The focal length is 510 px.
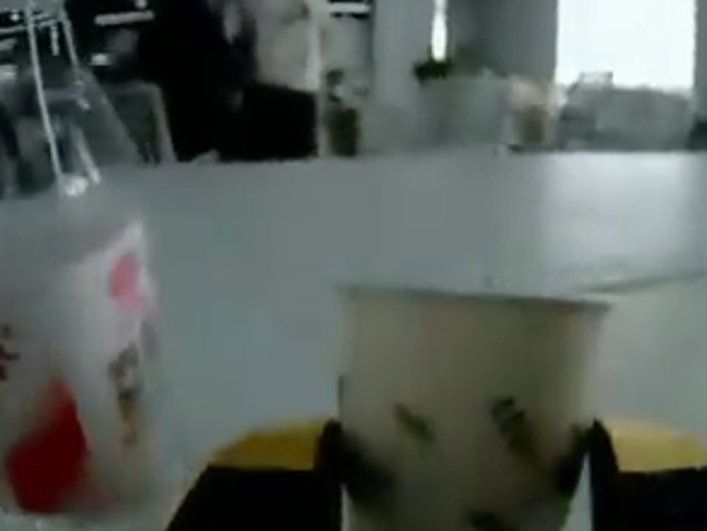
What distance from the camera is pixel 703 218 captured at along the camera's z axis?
0.46m

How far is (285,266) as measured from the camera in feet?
1.25

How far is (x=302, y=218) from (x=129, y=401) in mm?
429

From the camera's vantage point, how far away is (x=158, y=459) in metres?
0.09

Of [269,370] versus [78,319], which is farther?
[269,370]

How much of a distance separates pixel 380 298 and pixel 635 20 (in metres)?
3.73

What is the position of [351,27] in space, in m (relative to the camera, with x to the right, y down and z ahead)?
(-0.098, -2.437, 4.920)

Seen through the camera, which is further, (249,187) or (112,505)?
(249,187)

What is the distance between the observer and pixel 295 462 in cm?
9.7

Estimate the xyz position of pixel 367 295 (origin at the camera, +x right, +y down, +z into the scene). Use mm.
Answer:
(3, 6, 105)

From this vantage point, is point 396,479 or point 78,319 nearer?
point 78,319

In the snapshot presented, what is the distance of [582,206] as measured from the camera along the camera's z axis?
0.53 meters

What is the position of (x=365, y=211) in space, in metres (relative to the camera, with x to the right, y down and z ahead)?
(0.012, -0.056, 0.527)

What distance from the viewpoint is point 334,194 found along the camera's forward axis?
60.7cm

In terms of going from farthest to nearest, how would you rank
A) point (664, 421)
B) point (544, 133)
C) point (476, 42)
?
point (476, 42) → point (544, 133) → point (664, 421)

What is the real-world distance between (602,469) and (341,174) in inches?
26.06

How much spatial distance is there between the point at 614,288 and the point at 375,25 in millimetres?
5212

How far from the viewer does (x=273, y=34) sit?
2.26m

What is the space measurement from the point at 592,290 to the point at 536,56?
4559 millimetres

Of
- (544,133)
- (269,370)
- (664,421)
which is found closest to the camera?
(664,421)

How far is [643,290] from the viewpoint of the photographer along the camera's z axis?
30.4cm

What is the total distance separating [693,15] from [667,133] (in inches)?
37.97

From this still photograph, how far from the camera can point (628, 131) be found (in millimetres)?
2232
